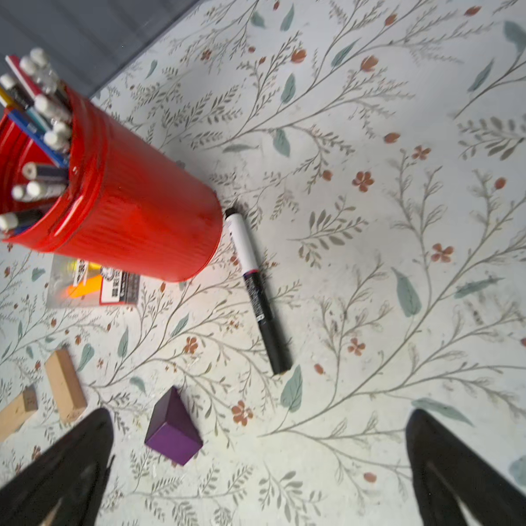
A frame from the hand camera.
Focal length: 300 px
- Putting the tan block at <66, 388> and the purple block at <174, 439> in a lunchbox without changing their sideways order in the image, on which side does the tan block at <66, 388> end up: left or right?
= left
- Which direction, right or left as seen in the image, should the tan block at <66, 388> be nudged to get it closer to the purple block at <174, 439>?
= right
